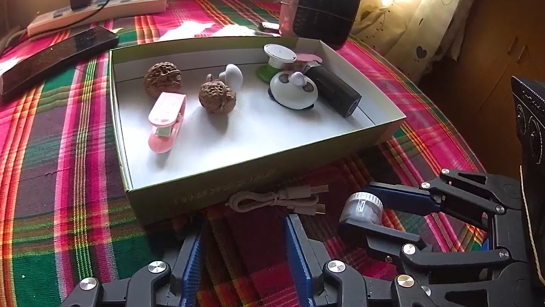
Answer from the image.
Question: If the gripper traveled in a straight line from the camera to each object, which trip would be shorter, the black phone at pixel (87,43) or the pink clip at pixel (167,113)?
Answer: The pink clip

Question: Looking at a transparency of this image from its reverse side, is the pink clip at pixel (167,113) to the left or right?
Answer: Right

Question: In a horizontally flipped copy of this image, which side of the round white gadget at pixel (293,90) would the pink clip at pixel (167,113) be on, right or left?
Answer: Right

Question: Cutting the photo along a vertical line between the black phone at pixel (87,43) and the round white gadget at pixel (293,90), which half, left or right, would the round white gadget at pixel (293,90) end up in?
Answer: Right

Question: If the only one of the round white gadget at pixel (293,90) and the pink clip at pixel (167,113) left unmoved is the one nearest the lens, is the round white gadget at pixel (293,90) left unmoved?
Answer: No

